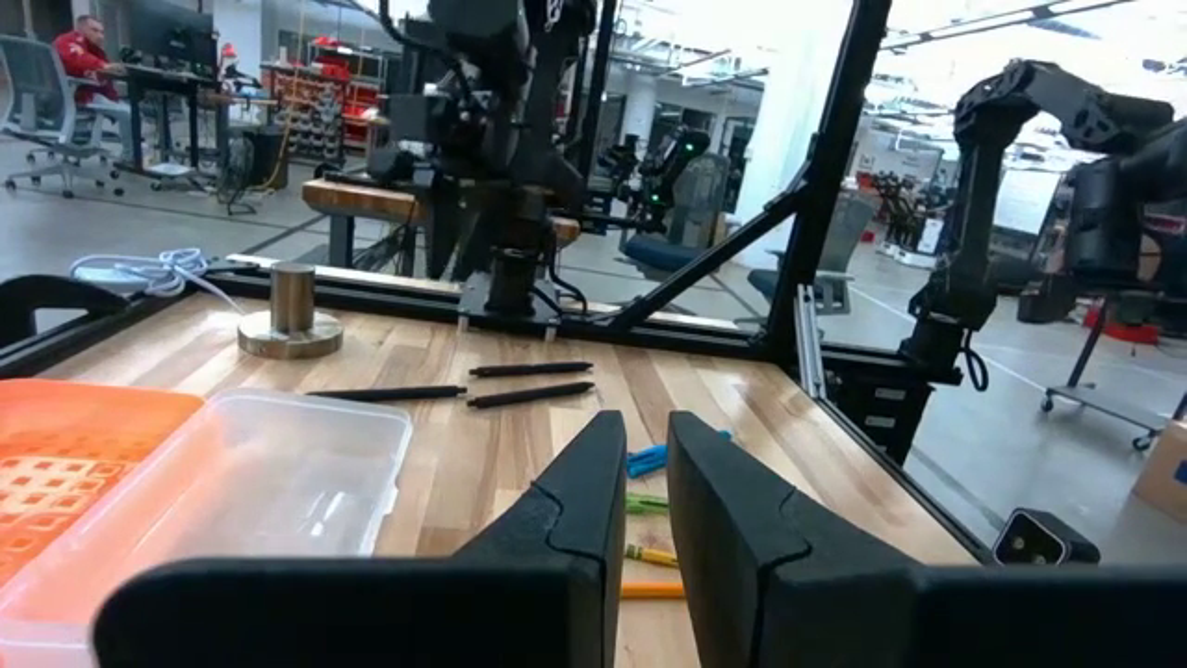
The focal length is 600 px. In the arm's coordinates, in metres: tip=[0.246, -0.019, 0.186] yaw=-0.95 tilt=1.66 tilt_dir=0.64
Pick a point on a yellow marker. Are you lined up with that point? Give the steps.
Yellow marker: at (650, 555)
Going straight down, the gripper lands: below the image
Offset right in the image ≈ 0.049 m
Offset up in the image ≈ 0.237 m
Image right, in the arm's axes = (cos(yaw), sin(yaw)) = (cos(-0.95), sin(-0.95)) = (0.582, -0.813)
Image up, in the arm's axes = (-sin(yaw), cos(yaw)) = (0.813, 0.582)
Move = offset right × image right + offset up × image up = 0.049 × (0.582, -0.813) + 0.237 × (0.813, 0.582) = (0.221, 0.098) m
Goal = tip + move = (0.246, -0.019) + (0.221, 0.098) = (0.467, 0.079) m
Distance to move = √(0.221² + 0.098²) = 0.242 m
Lined up (within 0.02 m)? 0.242 ≥ 0.02, so no
